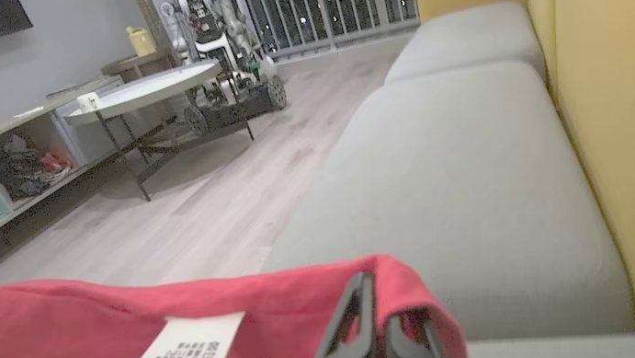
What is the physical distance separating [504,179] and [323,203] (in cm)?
33.5

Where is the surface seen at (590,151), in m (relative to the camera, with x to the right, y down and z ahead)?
(0.507, -0.055, 0.804)

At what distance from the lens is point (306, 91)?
3.57 m

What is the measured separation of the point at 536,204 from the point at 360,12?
374.9cm

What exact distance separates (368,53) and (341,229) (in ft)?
11.95

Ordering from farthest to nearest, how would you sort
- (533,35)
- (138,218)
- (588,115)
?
1. (138,218)
2. (533,35)
3. (588,115)

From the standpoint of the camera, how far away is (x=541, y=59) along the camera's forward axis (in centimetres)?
153.3

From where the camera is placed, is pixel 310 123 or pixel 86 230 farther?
pixel 310 123

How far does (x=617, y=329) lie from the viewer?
51.2 cm

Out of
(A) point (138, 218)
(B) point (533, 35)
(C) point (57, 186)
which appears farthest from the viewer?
(C) point (57, 186)

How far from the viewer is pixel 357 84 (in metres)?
3.34

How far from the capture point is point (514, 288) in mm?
542

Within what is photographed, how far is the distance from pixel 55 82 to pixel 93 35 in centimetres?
50.4

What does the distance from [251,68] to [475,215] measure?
2.80 metres

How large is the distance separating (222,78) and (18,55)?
1.12m

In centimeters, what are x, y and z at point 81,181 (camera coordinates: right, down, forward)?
(-150.8, 3.1, 313.1)

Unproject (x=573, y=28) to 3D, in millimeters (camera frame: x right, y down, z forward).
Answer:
(583, -343, 1019)

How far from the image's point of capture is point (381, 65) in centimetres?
366.7

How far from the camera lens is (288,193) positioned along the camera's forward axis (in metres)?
1.94

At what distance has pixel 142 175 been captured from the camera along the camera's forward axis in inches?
107.00

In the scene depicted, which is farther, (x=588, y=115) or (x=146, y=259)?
(x=146, y=259)

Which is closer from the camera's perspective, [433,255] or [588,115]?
[433,255]

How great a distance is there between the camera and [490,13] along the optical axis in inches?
87.36
